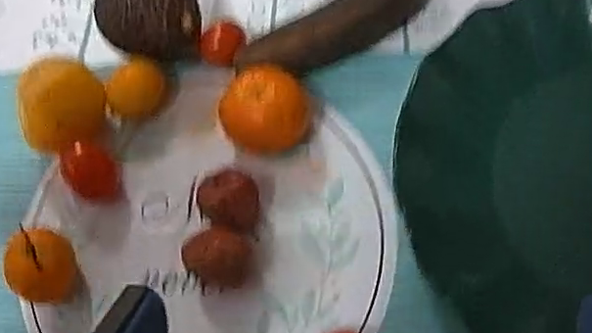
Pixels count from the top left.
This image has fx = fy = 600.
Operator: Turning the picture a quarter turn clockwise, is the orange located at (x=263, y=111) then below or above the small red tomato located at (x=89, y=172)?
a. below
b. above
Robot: a
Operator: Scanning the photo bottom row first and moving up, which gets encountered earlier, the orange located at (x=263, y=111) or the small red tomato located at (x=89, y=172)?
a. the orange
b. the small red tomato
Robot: b
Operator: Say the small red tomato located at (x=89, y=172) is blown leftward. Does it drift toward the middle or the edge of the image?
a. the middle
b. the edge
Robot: b
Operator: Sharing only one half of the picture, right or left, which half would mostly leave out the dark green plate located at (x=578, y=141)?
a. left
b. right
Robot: a
